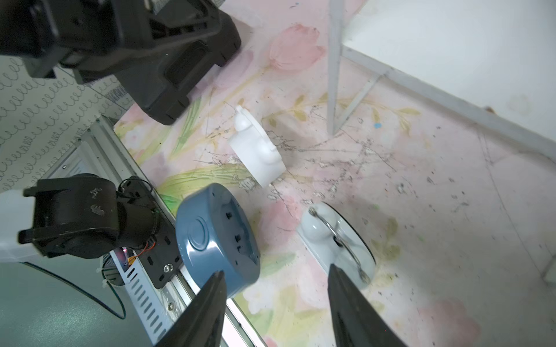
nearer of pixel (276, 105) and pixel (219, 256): pixel (219, 256)
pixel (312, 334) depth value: 24.5 centimetres
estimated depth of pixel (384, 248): 25.2 centimetres
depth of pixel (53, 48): 9.2 centimetres
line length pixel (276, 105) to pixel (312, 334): 32.4 centimetres
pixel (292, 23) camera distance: 39.7 centimetres
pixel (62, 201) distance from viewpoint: 22.0 centimetres
